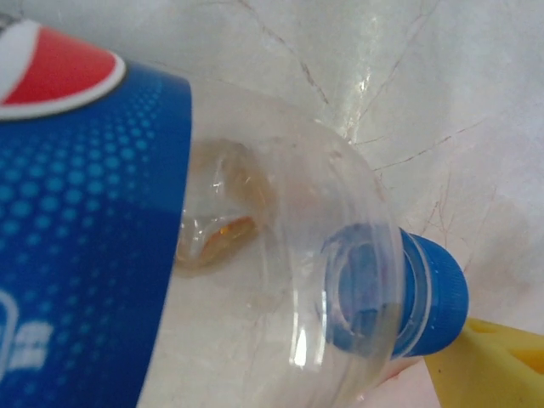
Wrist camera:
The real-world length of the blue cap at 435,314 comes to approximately 28 mm.
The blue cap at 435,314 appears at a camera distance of 78 mm.
